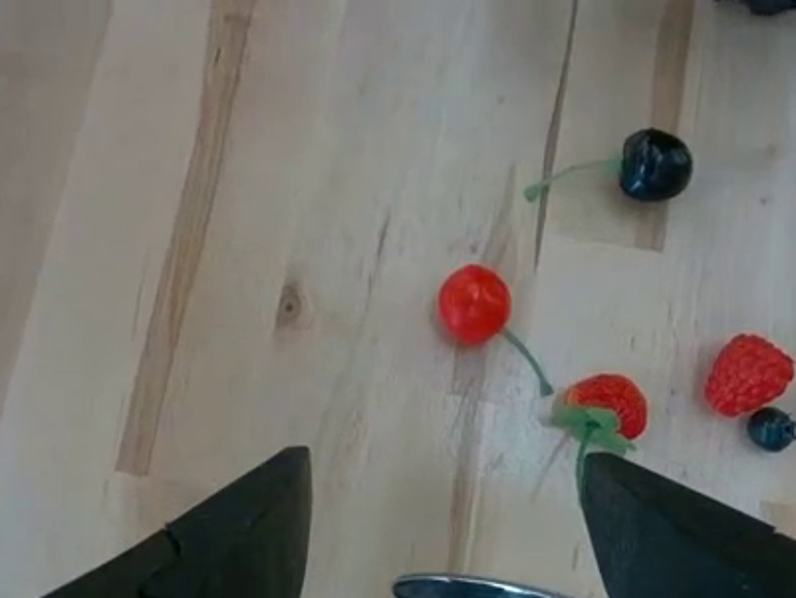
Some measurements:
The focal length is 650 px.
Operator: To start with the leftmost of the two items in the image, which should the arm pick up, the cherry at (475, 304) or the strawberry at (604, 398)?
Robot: the cherry
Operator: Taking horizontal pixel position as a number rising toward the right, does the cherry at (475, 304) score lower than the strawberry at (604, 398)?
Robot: yes
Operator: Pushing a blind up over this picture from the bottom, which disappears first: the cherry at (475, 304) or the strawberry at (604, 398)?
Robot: the strawberry
